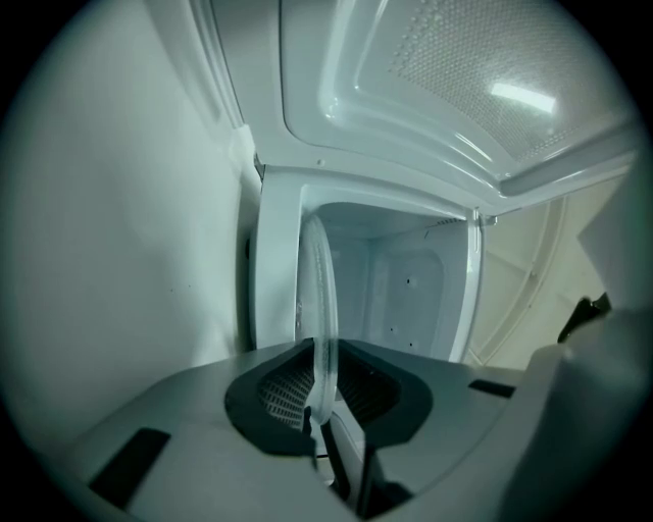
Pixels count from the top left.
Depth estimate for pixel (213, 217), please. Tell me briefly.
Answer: About 7.3 centimeters from the camera.
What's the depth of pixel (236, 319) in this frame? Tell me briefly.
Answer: About 10.5 centimeters from the camera.
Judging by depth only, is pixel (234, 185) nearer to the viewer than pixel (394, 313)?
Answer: Yes.
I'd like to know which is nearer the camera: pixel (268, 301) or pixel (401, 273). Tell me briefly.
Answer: Pixel (268, 301) is nearer the lens.
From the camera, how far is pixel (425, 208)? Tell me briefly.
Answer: Somewhere near 12.0 centimeters.
